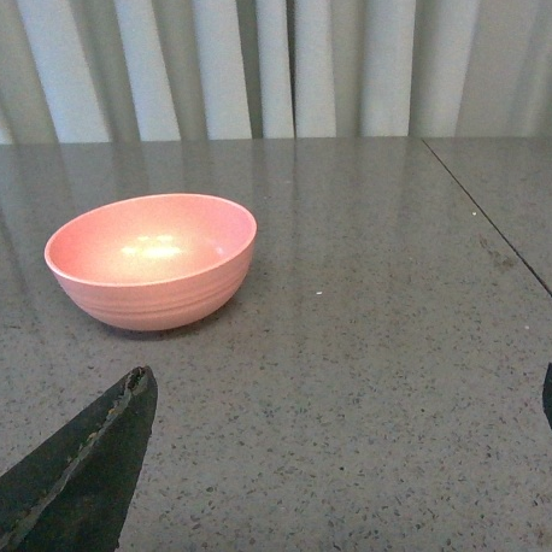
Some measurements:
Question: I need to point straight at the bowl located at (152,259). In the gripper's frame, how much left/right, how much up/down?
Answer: The in-plane displacement from the gripper axis to the bowl located at (152,259) amounts to 12.3 centimetres left and 11.4 centimetres down.

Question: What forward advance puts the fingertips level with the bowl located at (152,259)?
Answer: 25.5 centimetres more.

